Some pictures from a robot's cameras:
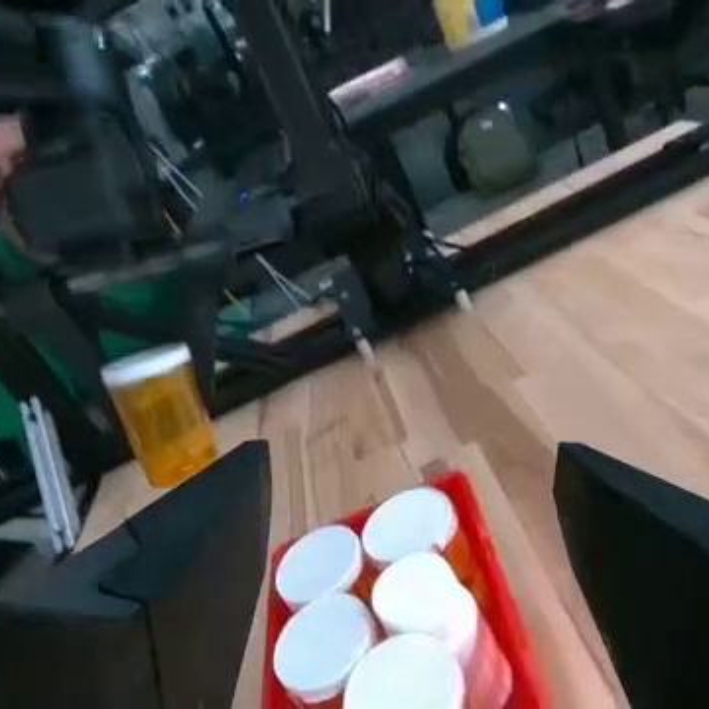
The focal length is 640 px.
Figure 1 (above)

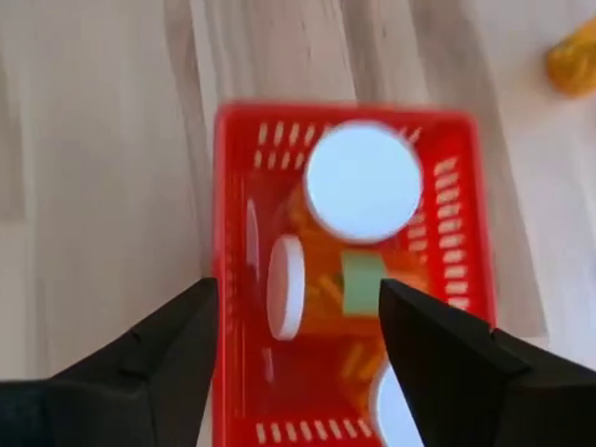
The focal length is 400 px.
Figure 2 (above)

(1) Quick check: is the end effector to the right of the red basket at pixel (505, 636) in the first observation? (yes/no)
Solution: no
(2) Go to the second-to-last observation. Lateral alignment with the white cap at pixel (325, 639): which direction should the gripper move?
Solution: left
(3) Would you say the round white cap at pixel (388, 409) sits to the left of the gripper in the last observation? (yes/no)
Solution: no
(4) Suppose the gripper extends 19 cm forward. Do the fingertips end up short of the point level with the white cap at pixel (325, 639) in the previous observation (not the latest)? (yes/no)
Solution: no
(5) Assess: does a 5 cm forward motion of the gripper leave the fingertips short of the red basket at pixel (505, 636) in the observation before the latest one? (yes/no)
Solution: yes
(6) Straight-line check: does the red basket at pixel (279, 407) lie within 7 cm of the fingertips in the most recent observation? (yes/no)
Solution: no
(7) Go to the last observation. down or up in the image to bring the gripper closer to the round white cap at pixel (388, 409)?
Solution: down
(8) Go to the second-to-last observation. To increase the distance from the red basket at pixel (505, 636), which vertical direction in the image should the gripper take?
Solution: up
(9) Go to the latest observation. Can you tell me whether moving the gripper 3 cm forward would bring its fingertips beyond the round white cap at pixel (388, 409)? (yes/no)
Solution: yes
